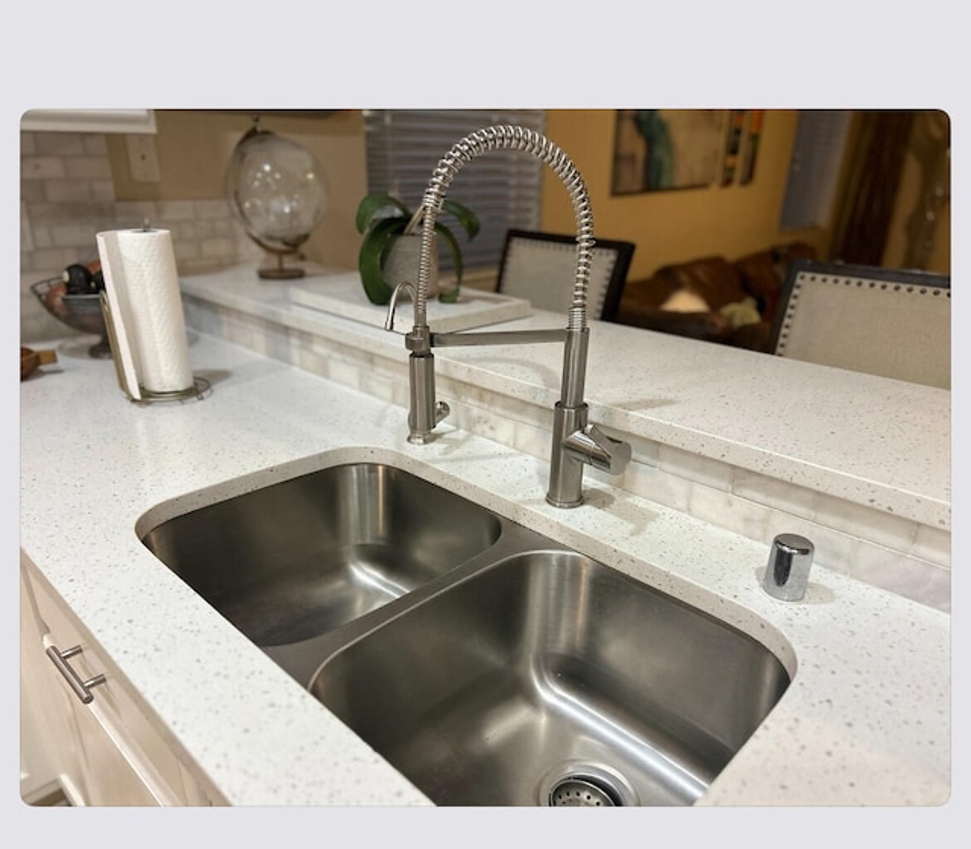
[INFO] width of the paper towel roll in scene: 0.11m.
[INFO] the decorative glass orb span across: 0.20m.
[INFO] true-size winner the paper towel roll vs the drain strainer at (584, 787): The paper towel roll.
